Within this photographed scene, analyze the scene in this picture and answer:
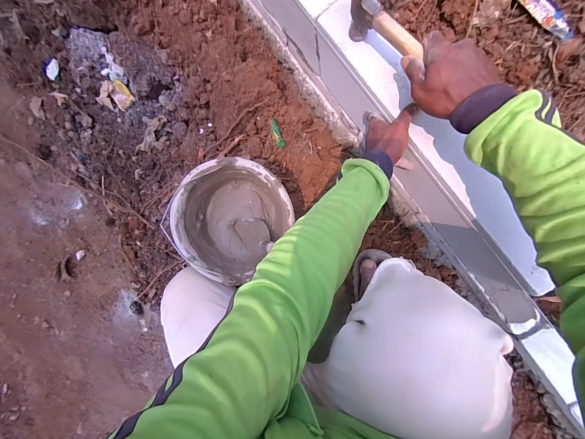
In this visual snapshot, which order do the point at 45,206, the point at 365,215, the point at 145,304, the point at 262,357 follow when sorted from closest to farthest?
the point at 262,357
the point at 365,215
the point at 145,304
the point at 45,206

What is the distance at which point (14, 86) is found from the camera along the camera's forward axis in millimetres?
1019

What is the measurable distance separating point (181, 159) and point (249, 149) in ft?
0.813

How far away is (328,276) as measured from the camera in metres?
0.279

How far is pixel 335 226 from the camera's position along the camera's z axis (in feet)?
1.034

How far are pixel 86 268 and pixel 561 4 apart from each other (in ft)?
4.982

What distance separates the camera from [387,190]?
37.7cm

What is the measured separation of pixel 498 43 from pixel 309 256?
573mm

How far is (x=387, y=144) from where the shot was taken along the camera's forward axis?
1.272ft

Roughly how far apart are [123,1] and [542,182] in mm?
1094

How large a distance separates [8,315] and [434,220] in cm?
166.4

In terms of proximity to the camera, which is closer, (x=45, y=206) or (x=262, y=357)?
(x=262, y=357)

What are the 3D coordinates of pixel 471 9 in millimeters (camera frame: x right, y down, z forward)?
(344, -403, 473)

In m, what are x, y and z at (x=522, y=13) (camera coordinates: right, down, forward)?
(0.433, -0.388, 0.464)

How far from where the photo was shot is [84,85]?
2.561 feet

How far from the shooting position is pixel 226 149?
0.671m

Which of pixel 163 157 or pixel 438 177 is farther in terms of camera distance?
pixel 163 157

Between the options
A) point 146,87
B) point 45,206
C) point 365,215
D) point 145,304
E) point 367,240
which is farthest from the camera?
point 45,206

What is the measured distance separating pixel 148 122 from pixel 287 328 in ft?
2.635

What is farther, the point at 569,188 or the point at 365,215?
the point at 365,215

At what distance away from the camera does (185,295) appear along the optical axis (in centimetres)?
54.9

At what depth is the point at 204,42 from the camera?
0.676m

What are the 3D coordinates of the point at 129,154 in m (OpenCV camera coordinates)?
(-0.517, -0.206, 0.781)
